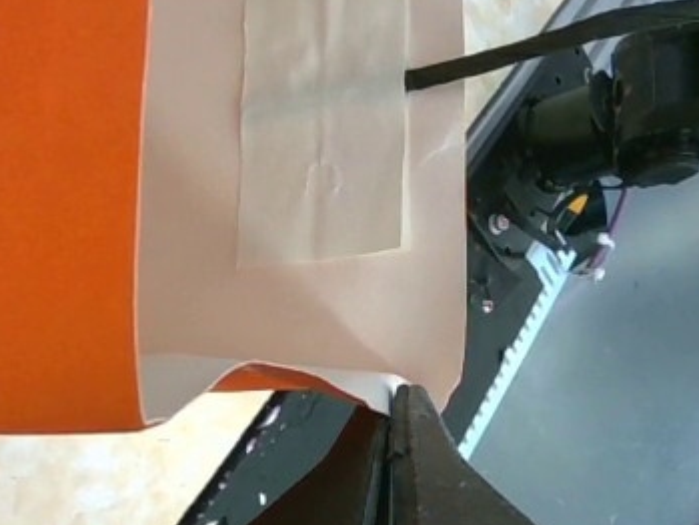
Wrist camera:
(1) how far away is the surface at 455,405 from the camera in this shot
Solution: Around 51.6 cm
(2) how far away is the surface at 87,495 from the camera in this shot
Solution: Around 36.3 cm
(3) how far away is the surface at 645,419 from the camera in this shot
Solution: Around 66.5 cm
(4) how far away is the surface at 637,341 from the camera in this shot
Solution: Around 66.8 cm
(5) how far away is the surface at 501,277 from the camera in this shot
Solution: Around 55.7 cm
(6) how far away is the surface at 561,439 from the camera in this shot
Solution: Around 58.8 cm
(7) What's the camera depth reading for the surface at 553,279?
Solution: Around 60.0 cm
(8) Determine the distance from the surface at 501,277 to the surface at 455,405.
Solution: Around 9.3 cm
